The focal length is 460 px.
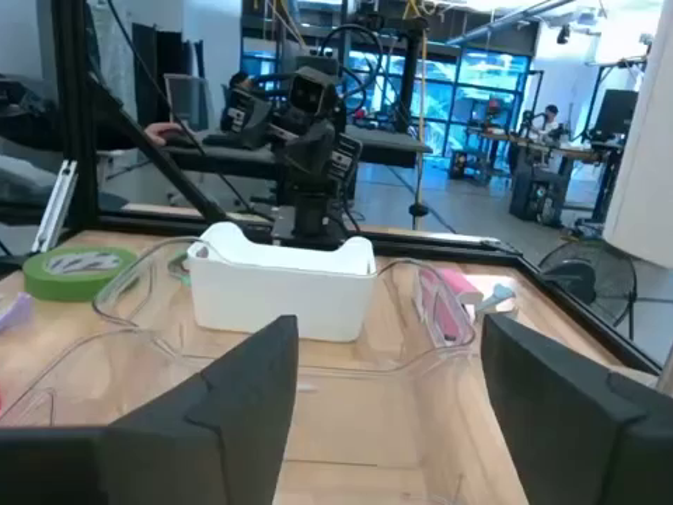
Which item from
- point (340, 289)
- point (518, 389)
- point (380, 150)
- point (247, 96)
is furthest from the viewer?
point (380, 150)

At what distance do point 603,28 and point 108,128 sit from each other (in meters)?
5.021

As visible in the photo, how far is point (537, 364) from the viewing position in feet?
0.258

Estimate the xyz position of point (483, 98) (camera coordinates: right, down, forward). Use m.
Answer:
(1.478, -1.546, 4.535)

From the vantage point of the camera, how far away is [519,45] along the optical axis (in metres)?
4.412

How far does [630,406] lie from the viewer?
2.42 inches

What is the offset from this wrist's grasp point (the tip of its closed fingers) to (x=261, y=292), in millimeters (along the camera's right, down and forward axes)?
(-89, 20, 348)

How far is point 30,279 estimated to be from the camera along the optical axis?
50.3 cm

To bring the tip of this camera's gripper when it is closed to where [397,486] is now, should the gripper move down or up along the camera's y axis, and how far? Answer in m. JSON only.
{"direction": "down", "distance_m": 0.142}

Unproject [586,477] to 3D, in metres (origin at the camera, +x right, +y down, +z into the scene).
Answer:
(0.038, 0.034, 0.066)

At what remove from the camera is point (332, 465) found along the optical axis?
32.2 cm

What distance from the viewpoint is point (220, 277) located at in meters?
0.452

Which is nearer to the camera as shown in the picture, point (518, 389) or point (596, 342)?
point (518, 389)

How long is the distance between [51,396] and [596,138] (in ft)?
17.476

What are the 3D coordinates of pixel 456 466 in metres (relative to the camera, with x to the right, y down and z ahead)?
(0.089, 0.159, 0.332)

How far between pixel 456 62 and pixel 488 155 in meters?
0.981

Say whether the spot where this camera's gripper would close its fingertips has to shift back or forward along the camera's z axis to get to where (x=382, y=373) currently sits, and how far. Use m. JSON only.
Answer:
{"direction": "forward", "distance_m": 0.329}

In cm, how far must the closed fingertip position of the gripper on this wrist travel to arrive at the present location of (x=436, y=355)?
39.2

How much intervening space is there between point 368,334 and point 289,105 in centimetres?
30.5

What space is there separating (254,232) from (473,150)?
14.288 ft

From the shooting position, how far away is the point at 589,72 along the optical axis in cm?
443.3

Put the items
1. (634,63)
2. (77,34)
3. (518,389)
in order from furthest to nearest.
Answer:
(634,63)
(77,34)
(518,389)

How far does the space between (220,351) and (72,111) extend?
45.8 cm

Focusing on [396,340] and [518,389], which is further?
[396,340]

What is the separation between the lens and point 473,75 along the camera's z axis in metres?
4.466

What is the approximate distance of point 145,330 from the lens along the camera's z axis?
46.5cm

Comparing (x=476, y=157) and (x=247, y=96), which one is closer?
(x=247, y=96)
